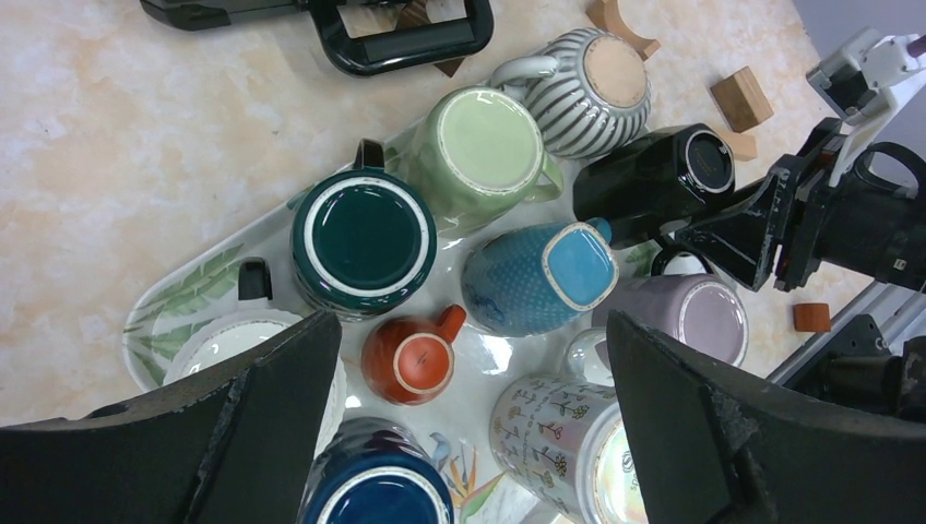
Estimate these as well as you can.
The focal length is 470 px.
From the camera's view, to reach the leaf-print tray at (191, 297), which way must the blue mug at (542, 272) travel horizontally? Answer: left
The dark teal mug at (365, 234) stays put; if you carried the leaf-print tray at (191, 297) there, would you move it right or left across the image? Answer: right
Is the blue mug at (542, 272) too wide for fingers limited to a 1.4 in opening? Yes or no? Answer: yes
